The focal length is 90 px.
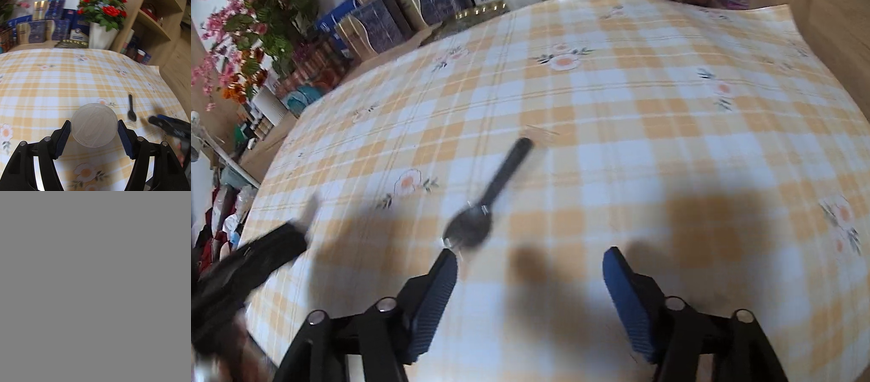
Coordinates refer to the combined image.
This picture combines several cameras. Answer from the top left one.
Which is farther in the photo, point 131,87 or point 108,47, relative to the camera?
point 108,47

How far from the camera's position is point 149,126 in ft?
0.74

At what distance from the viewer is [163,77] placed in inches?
26.14

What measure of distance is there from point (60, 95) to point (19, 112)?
0.11 m

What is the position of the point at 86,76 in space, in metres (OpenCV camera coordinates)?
(-0.030, -0.062, 0.283)

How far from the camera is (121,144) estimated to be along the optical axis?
0.552 ft

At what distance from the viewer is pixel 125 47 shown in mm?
521

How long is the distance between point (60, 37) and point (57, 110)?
1.952ft

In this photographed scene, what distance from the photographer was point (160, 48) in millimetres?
554

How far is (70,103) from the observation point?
200 millimetres

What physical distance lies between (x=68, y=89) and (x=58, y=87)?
0.03 metres

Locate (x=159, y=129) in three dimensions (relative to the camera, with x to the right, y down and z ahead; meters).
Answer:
(0.212, 0.111, 0.228)

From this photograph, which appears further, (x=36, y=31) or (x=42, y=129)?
(x=36, y=31)

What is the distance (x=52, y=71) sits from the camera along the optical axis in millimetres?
255

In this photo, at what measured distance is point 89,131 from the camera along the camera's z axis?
12.2 cm

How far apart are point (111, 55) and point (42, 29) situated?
48.5cm

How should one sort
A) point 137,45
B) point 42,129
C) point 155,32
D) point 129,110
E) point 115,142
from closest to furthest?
point 42,129
point 115,142
point 129,110
point 155,32
point 137,45

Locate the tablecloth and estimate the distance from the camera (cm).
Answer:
(35, 88), 19.4 cm

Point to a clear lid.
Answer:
[94,124]
